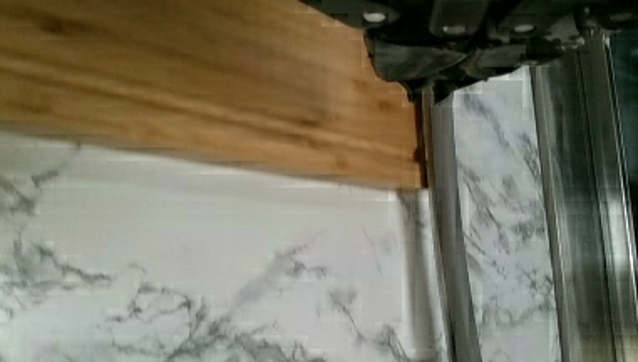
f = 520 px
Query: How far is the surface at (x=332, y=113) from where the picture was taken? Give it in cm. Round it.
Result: 26 centimetres
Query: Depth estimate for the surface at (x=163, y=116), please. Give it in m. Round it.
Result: 0.20 metres
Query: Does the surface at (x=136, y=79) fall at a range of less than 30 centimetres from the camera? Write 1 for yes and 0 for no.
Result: 1
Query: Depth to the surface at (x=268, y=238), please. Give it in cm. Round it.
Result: 24 centimetres
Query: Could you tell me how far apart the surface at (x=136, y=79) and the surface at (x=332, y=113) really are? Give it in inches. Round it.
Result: 4 inches
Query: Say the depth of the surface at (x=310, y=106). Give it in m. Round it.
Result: 0.25 metres
